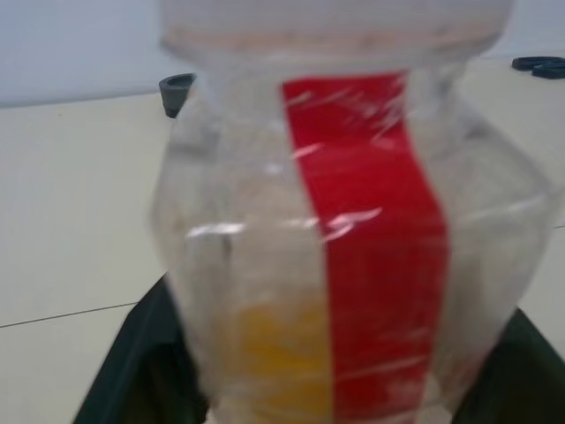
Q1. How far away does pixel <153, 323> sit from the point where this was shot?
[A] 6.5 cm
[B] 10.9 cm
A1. A

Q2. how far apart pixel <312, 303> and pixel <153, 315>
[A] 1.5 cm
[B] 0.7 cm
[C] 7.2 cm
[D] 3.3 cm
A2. D

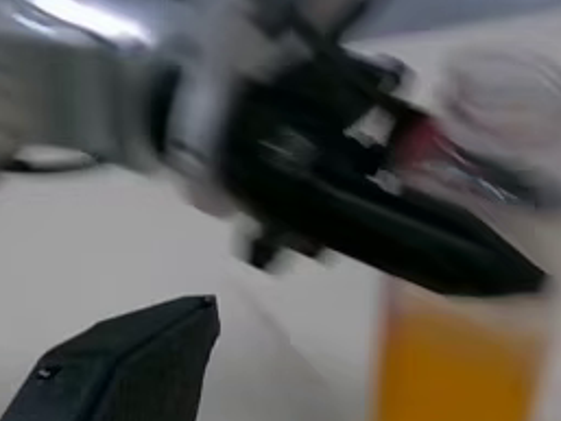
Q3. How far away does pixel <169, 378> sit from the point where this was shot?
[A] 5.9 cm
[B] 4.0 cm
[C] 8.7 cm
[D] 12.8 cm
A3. C

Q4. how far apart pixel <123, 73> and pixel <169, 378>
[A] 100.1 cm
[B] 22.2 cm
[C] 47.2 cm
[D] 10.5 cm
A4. B

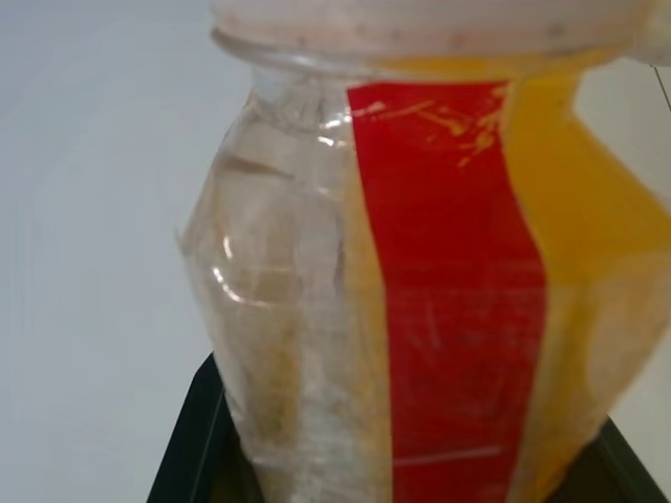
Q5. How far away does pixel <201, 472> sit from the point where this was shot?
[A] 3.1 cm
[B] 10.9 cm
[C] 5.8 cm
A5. C

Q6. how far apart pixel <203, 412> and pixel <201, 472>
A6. 0.8 cm

